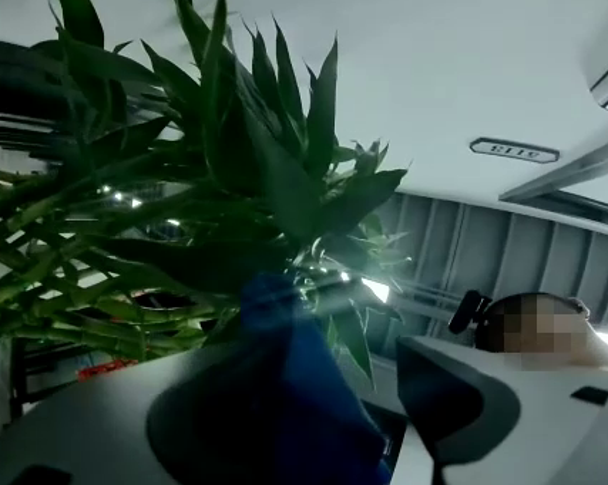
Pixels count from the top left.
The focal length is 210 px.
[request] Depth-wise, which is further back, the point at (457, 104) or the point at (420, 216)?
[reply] The point at (420, 216).
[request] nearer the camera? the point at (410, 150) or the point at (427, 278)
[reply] The point at (410, 150).
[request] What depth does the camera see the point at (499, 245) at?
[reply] 1.48 m.
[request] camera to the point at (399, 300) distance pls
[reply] 2.01 m.
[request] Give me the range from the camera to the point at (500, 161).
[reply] 0.50 m.
